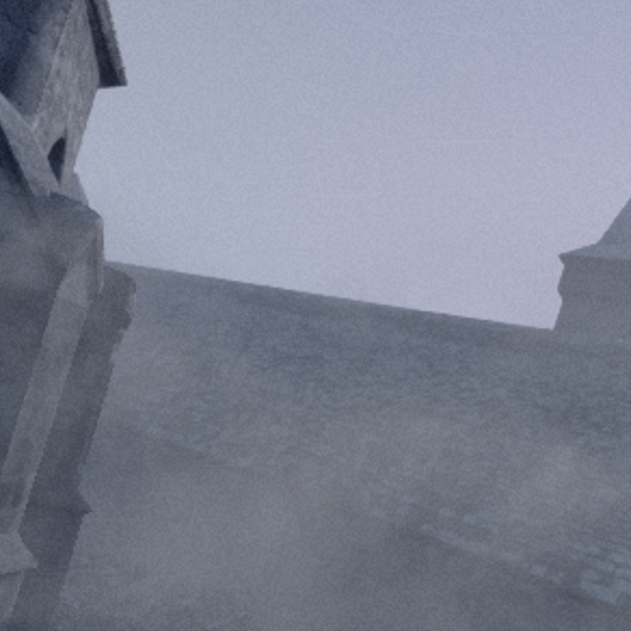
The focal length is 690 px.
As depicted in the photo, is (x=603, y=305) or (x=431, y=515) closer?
(x=431, y=515)

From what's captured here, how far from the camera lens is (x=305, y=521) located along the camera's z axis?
1515 cm

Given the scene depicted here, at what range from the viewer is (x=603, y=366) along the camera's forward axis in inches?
708

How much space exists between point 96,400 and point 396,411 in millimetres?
9895

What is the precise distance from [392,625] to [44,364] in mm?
9884

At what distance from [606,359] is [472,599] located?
8.80 meters

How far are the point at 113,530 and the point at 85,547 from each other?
392cm

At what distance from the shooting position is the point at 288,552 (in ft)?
49.7

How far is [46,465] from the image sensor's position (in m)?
8.92

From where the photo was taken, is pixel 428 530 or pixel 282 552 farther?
pixel 282 552

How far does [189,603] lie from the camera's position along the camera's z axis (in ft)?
41.3

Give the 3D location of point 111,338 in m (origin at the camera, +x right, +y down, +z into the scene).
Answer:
(-2.62, 0.39, 9.36)

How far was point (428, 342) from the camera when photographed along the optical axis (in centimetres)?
2132

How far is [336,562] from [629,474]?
6.51 metres

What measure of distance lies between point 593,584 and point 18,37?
1104 centimetres

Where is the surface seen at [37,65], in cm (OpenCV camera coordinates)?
(-242, -210, 696)

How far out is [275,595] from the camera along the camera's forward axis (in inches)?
590

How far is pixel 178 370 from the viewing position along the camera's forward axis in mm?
22309

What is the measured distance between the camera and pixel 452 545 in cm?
1268

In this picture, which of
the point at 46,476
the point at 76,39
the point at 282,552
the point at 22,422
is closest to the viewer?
the point at 22,422

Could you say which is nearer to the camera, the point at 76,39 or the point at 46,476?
the point at 76,39

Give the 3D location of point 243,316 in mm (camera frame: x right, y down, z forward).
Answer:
(-2524, 274, 25749)

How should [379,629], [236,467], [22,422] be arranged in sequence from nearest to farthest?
[22,422], [379,629], [236,467]
